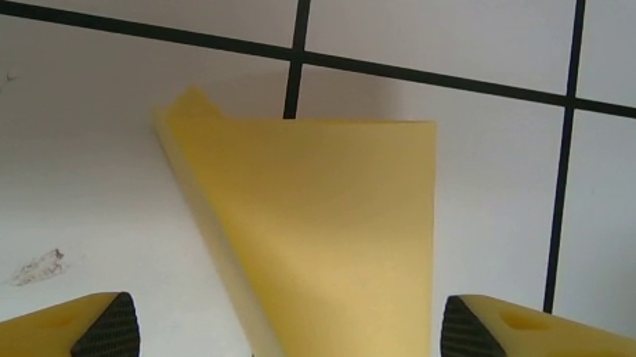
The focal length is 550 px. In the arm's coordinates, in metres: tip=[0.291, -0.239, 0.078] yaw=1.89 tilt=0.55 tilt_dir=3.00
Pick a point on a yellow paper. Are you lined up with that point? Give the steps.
Yellow paper: pixel (314, 209)
Going straight down, the gripper lands at: (234, 250)
Gap right in the image ≈ 0.022 m
Gap up in the image ≈ 0.010 m
Image right, in the arm's axes = (cos(yaw), sin(yaw)) = (cos(1.89), sin(1.89)) = (-0.314, 0.949)
Image up, in the arm's axes = (-sin(yaw), cos(yaw)) = (-0.949, -0.314)
Move = gap right × image right + gap up × image up = 0.022 × (-0.314, 0.949) + 0.010 × (-0.949, -0.314) = (-0.016, 0.018) m
Goal = tip + move = (0.291, -0.239) + (-0.016, 0.018) = (0.275, -0.221) m
Length of the move = √((-0.016)² + 0.018²) = 0.024 m
Lined up (within 0.02 m)? 0.024 ≥ 0.02, so no
